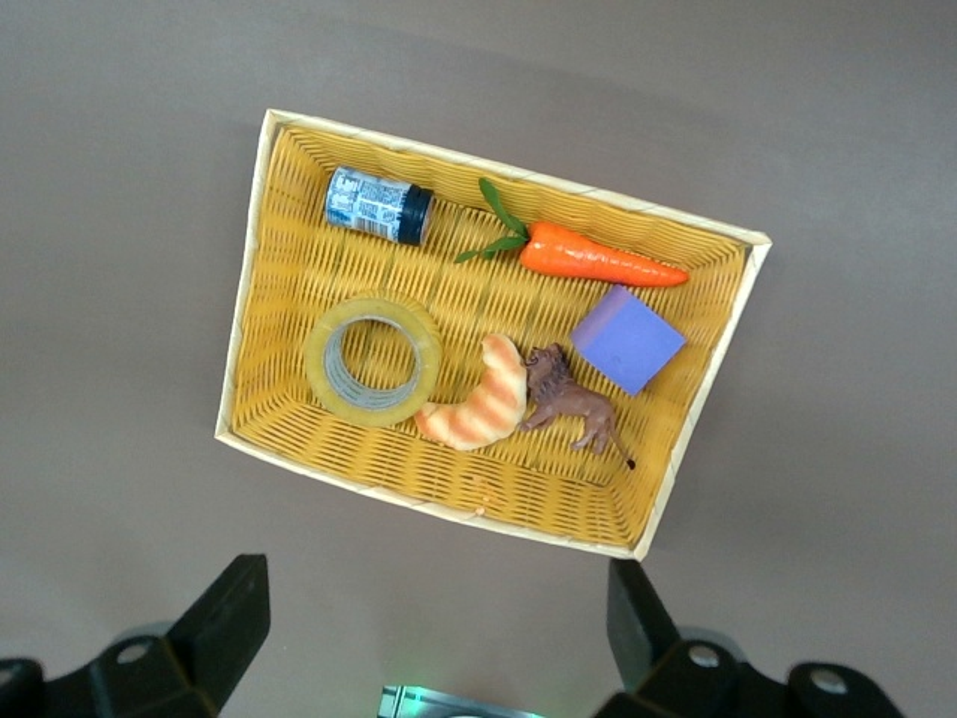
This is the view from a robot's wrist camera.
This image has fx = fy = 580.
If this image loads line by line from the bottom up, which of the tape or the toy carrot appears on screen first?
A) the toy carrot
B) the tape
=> B
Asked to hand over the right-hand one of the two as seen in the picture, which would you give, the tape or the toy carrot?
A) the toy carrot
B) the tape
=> A
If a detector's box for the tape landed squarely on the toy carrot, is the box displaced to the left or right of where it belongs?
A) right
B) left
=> A
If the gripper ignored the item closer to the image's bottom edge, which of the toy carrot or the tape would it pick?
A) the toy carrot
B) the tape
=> A
